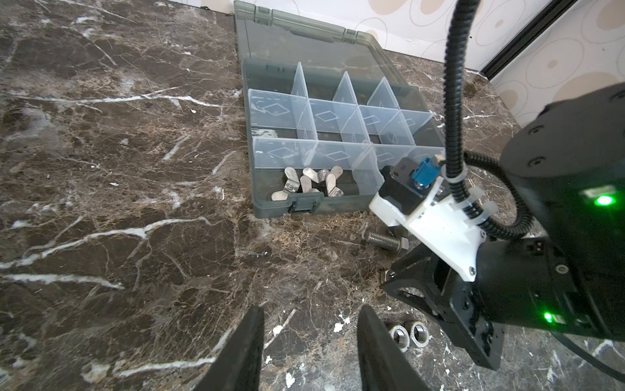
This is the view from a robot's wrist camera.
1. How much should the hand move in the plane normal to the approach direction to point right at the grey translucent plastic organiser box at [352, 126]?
right: 6.1 cm, up: 2.7 cm
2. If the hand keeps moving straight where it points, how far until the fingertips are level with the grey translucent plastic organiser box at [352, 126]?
25.6 cm
